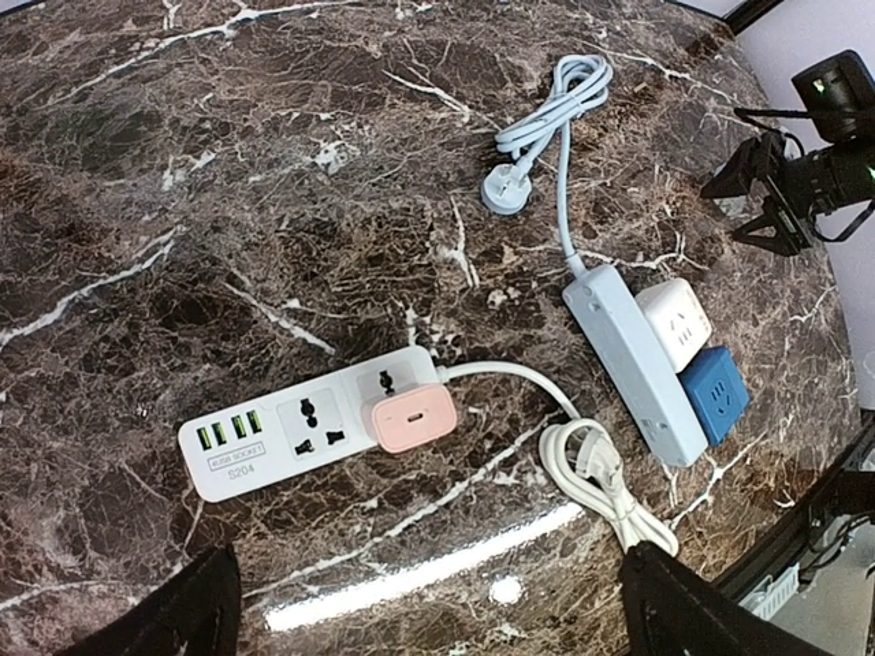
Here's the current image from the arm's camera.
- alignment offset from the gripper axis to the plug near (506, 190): right: 0.056m and up: 0.046m
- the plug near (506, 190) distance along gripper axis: 0.286m
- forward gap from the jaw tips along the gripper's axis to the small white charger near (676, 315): 0.235m
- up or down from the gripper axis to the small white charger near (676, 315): down
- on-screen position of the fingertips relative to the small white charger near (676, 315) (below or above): below
